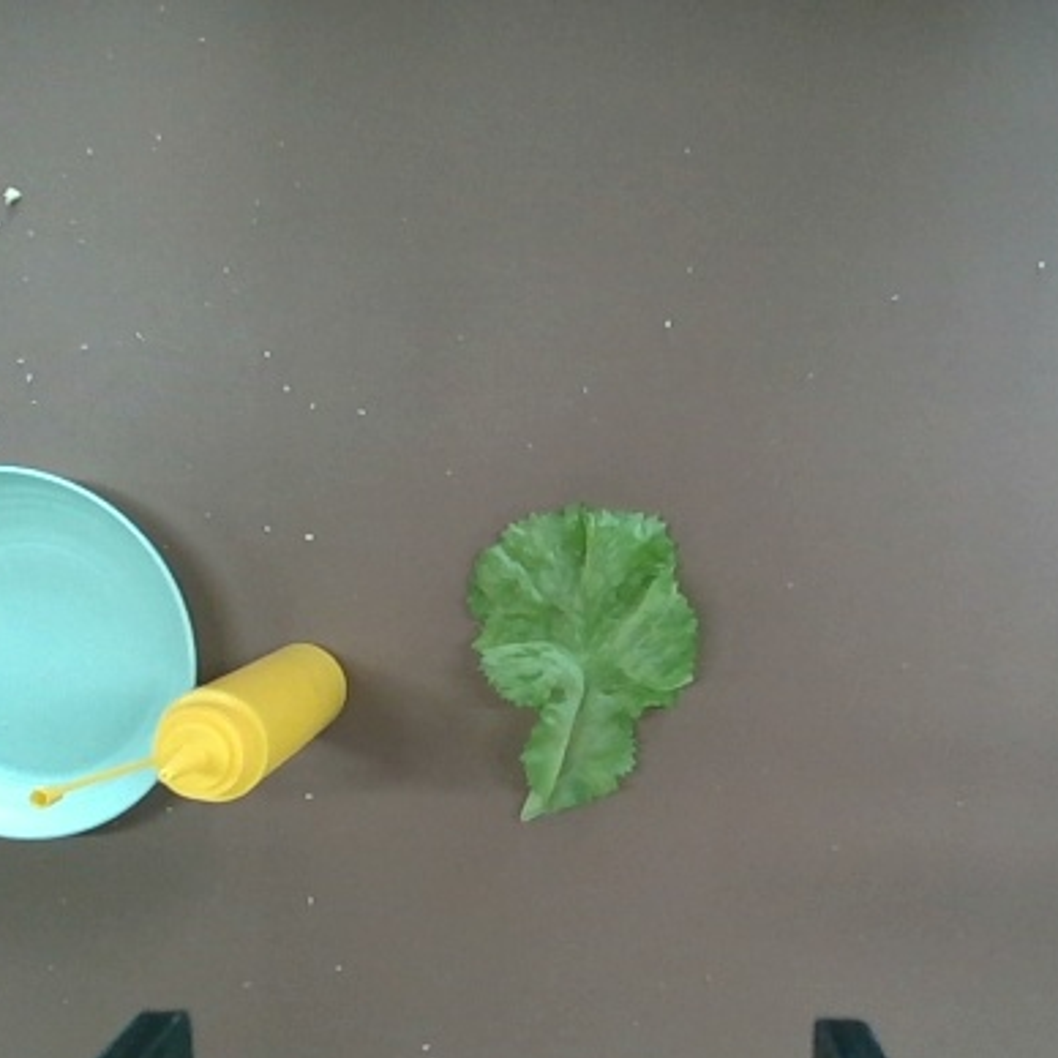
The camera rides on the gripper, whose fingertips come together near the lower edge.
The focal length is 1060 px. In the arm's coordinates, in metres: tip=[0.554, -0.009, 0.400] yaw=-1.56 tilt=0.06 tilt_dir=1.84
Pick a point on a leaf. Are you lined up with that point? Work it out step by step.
Leaf: at (584, 614)
Spot straight below the gripper: (598, 675)
Offset right in the picture ≈ -0.007 m
Offset up in the picture ≈ 0.032 m
Picture right, in the arm's axes = (cos(yaw), sin(yaw)) = (cos(-1.56), sin(-1.56)) = (0.011, -1.000)
Picture up, in the arm's axes = (-sin(yaw), cos(yaw)) = (1.000, 0.011)
Move = offset right · picture right + offset up · picture up = -0.007 · (0.011, -1.000) + 0.032 · (1.000, 0.011) = (0.032, 0.007) m
Goal = tip + move = (0.554, -0.009) + (0.032, 0.007) = (0.586, -0.002) m
Length of the move = √(0.032² + 0.007²) = 0.033 m
Lined up (within 0.02 m)? 0.033 ≥ 0.02, so no
